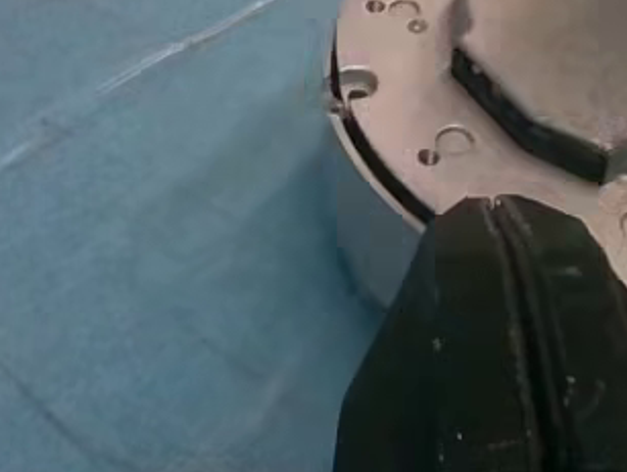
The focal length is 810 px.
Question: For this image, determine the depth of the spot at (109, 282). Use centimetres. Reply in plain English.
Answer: Along the camera's viewing axis, the spot at (109, 282) is 14.6 centimetres out.

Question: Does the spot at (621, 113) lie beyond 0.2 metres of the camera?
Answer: no

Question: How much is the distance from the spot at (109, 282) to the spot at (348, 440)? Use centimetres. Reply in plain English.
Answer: From the spot at (109, 282) to the spot at (348, 440) it is 8.6 centimetres.

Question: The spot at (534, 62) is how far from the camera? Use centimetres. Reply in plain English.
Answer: The spot at (534, 62) appears at a camera distance of 11.0 centimetres.

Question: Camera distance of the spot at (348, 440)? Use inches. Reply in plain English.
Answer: From where the picture was taken, the spot at (348, 440) is about 2.7 inches away.

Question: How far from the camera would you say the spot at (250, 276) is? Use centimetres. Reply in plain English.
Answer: The camera is separated from the spot at (250, 276) by 14.7 centimetres.

